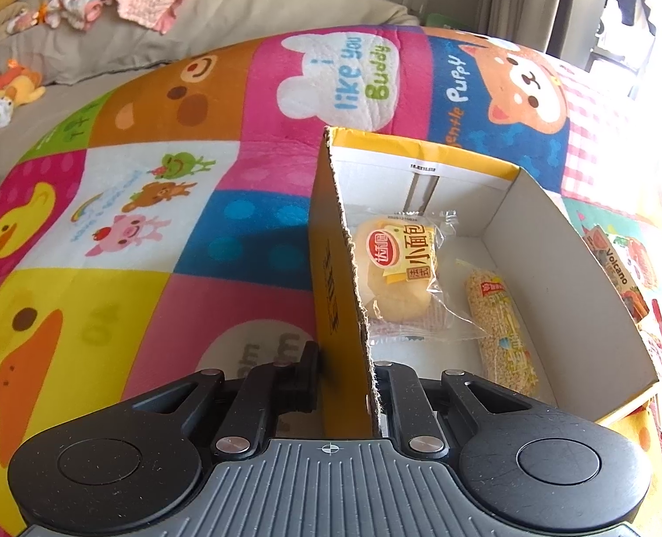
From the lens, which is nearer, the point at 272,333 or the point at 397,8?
the point at 272,333

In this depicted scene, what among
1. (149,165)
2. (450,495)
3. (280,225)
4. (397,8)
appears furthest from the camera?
(397,8)

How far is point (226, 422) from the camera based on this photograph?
6.6 cm

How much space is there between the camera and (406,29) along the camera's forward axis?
335 millimetres

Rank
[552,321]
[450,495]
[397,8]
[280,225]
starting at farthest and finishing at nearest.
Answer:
[397,8]
[280,225]
[552,321]
[450,495]

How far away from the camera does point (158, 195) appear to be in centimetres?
26.1

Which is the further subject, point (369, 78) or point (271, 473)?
point (369, 78)

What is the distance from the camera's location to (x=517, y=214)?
20.5 cm

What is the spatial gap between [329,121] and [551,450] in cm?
33.2

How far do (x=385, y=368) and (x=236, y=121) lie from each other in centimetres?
30.7

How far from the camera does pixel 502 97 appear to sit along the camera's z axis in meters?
0.308

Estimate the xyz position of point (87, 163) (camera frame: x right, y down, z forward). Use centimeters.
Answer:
(-28.8, -12.5, 29.4)

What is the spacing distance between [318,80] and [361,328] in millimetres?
302

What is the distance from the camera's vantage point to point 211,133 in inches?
12.16

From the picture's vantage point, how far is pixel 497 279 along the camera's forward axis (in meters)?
0.198

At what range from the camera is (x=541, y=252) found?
18.3 cm

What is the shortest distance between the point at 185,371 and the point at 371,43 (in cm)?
36.9

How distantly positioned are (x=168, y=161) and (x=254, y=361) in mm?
258

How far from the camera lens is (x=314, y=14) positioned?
710mm

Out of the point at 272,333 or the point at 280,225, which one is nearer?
the point at 272,333

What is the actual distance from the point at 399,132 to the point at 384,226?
180 mm

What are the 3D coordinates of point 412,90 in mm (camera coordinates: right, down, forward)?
(87, -192, 308)

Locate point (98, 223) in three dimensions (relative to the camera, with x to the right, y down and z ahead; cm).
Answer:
(-20.4, -4.0, 23.2)
